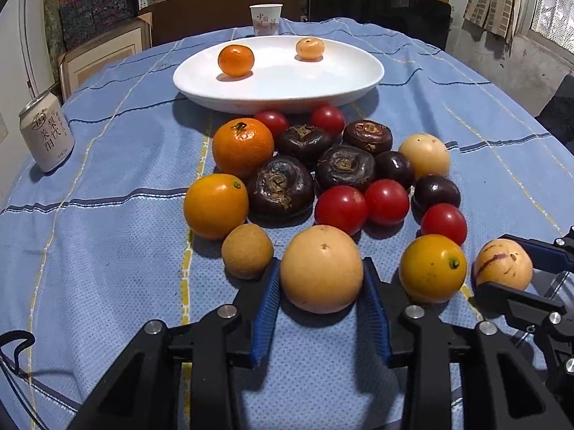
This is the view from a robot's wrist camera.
| the pale yellow fruit width (real) | 0.036 metres |
| farther target (the white plate, the pale yellow fruit) | The white plate |
| the paper cup located at [265, 19] / the pale yellow fruit located at [321, 275] distance | 0.546 metres |
